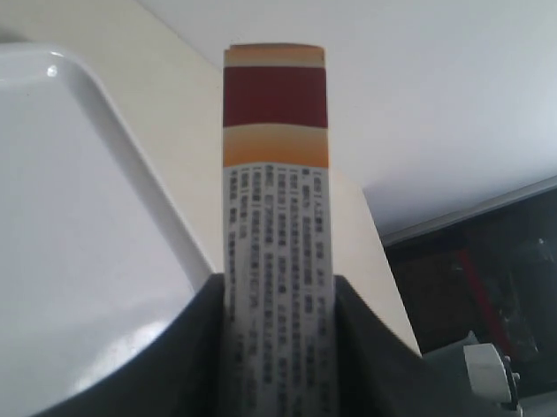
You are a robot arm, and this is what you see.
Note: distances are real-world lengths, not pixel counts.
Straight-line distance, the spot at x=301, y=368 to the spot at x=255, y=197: 37 millimetres.
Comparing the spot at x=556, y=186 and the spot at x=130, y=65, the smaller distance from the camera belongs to the spot at x=130, y=65.
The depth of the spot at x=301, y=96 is 106 millimetres.
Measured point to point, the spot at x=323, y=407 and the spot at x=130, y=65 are 303 millimetres apart.
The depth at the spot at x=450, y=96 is 643 millimetres.
